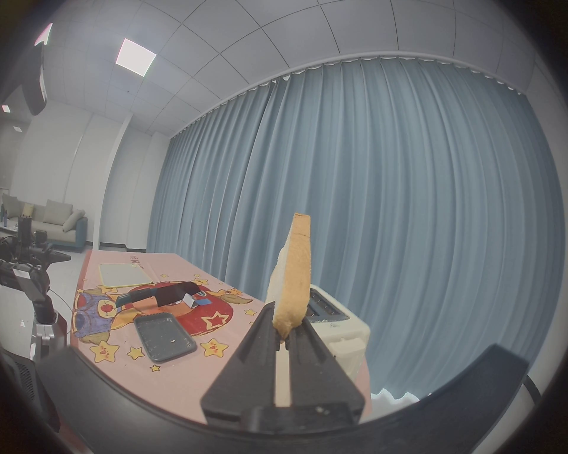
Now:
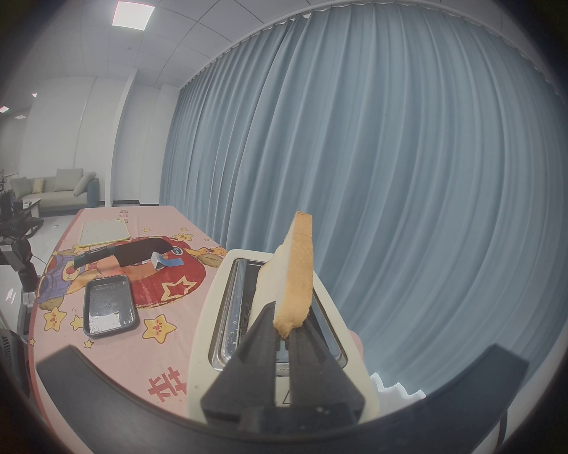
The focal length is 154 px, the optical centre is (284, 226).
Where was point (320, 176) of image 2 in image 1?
hidden
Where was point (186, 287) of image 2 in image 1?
[223, 319]
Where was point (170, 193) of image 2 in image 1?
[160, 240]
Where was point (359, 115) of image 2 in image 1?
[333, 172]
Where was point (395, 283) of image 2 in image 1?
[381, 301]
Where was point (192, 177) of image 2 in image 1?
[184, 225]
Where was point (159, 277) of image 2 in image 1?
[197, 313]
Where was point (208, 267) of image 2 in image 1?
[232, 304]
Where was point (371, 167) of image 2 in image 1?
[346, 212]
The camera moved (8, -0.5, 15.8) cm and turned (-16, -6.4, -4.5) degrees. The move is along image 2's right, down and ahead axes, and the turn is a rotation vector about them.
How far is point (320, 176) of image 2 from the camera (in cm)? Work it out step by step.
Same point in image 1: hidden, so can't triangulate
Depth ≈ 81.1 cm
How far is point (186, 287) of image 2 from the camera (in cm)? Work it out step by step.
Same point in image 1: (223, 319)
Lens distortion: too large to triangulate
Depth ≈ 30.6 cm
